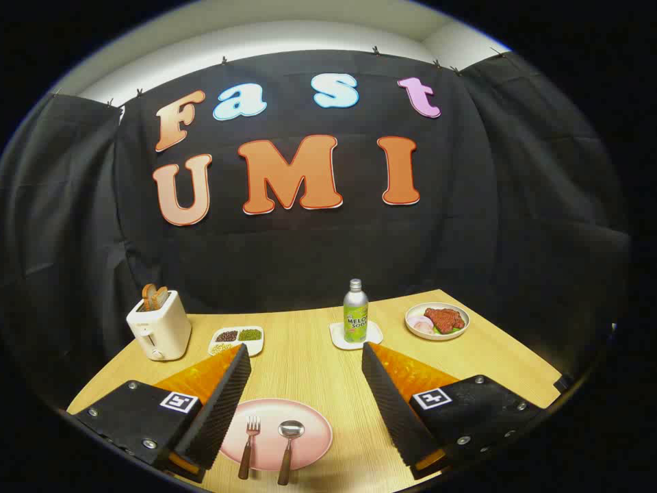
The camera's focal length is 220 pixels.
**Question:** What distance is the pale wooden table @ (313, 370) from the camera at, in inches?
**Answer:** ~18.2 in

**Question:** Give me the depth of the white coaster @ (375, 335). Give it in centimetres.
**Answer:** ~58.3 cm

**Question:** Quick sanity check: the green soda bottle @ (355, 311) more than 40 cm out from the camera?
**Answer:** Yes

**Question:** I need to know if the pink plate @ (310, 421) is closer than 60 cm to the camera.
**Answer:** Yes

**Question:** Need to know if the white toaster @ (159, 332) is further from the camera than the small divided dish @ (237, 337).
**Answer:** No

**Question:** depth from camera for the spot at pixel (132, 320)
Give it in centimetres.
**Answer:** ~37.6 cm

